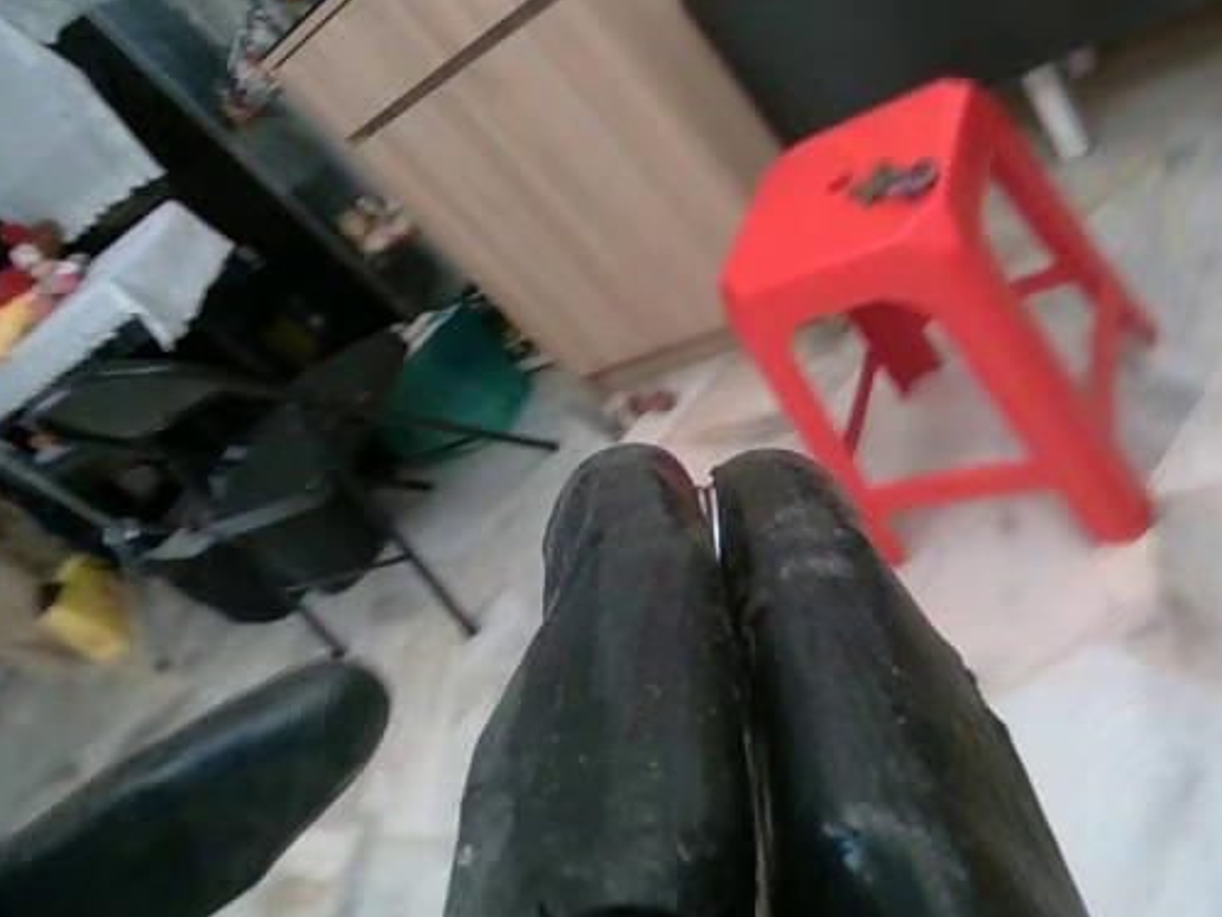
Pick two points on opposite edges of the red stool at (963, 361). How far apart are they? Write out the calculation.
Actual size ≈ 45.3 cm
Edge pixels: (807, 141), (1054, 488)
Apparent size = sqrt((1054 - 807)^2 + (488 - 141)^2) = 426 px
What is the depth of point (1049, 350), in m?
0.935
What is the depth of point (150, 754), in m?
0.161
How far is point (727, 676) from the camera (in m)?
0.064
